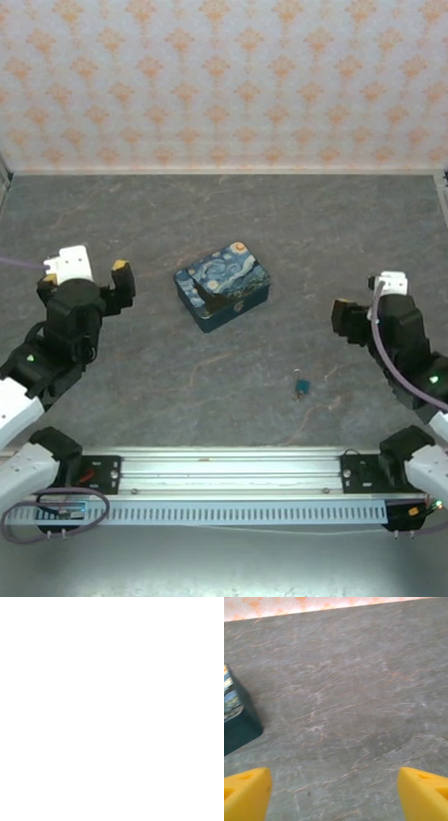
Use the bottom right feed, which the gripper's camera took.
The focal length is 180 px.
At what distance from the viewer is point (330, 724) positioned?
31.3 centimetres

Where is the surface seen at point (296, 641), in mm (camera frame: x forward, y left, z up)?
(446, 99, 166)

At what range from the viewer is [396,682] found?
34.4 cm

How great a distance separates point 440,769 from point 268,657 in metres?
0.407

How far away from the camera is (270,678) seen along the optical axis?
15.26 inches

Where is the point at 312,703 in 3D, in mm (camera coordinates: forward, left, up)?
(340, 43, 11)

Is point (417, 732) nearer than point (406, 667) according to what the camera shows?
Yes

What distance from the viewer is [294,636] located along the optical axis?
457 mm

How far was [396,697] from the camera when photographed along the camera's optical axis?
32.6cm

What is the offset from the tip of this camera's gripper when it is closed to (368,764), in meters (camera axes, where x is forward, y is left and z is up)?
(0.176, -0.048, -0.048)

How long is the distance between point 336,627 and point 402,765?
359 mm

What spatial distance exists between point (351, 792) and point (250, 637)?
45.5 centimetres

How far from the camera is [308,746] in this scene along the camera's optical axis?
0.295 m

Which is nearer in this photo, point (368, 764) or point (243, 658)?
point (368, 764)

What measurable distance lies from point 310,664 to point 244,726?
19.3 cm

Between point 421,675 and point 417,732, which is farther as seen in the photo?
point 421,675

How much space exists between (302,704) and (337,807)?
0.183 meters

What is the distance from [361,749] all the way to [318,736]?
74 mm

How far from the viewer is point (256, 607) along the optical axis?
0.533 meters

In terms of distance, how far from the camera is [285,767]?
28.2 cm

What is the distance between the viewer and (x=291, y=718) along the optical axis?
0.328 metres

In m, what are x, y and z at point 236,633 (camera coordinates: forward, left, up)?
(0.496, 0.275, 0.209)

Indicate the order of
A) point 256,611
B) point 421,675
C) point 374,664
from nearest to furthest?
point 421,675, point 374,664, point 256,611

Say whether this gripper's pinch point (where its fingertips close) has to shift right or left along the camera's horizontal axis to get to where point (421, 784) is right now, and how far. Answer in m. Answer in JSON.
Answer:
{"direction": "right", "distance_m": 0.035}

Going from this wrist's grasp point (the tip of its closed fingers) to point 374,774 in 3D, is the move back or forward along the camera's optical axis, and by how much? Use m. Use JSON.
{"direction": "forward", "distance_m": 0.168}

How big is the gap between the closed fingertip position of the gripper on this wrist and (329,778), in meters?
0.184

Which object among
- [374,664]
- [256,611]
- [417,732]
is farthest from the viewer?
[256,611]
